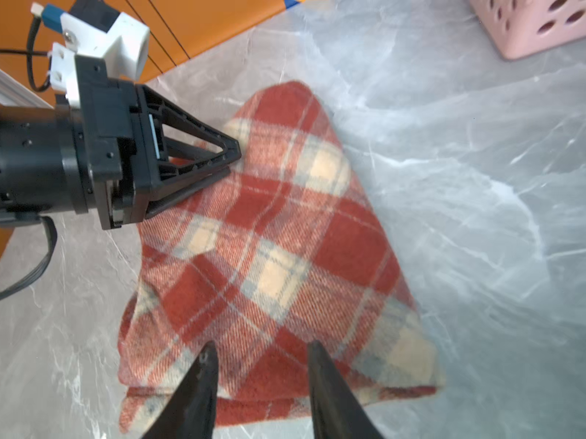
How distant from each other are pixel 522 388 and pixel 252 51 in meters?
0.421

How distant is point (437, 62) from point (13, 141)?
1.031 ft

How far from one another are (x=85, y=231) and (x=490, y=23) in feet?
1.691

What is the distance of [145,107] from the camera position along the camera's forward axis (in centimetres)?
13.6

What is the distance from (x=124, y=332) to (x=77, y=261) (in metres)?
0.227

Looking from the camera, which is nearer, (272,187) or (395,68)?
(272,187)

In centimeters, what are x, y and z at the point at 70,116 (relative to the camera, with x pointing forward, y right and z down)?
(12.1, -12.3, -5.4)

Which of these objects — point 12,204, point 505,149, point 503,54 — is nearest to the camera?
point 12,204

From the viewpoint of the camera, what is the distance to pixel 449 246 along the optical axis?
181 millimetres

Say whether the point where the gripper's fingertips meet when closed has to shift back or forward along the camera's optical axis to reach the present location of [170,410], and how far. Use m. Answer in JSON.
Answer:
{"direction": "back", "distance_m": 0.034}

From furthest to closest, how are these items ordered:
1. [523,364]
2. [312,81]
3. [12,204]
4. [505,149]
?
[312,81], [505,149], [523,364], [12,204]

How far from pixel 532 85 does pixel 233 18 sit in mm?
415

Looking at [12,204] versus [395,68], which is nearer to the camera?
[12,204]

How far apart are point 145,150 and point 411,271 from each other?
0.186m

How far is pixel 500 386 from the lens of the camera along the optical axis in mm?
149

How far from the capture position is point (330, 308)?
157 mm

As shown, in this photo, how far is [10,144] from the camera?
10.0 cm

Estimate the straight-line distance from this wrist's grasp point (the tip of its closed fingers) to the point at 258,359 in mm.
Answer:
67

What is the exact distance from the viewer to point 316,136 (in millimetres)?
205

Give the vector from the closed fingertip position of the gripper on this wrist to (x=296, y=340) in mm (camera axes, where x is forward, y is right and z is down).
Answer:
(61, 15, 22)

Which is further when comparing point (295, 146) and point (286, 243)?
point (295, 146)

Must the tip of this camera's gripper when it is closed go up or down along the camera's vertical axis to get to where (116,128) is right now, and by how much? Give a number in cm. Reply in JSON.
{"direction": "up", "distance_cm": 9.0}

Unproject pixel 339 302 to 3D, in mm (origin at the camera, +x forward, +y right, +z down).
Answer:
(157, 27, 47)

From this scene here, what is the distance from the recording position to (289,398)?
0.150 metres

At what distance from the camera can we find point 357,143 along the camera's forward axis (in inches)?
9.28

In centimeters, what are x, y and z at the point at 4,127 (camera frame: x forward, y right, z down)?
(10.0, -13.8, -4.1)

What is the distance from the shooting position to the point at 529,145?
7.46 inches
